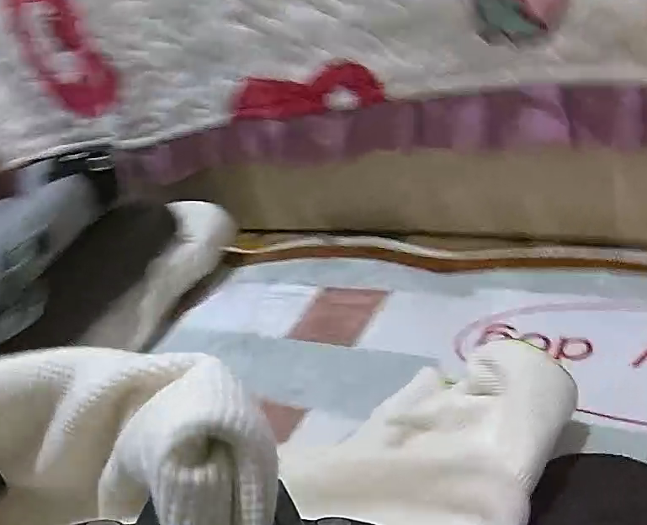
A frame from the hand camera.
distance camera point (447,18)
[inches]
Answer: I'd say 16.6 in.
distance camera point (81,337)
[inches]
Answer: I'd say 21.0 in.
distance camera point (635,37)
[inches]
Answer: I'd say 14.0 in.
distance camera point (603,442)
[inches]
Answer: I'd say 12.6 in.
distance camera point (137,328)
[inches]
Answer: I'd say 22.3 in.
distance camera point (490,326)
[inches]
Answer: I'd say 17.2 in.
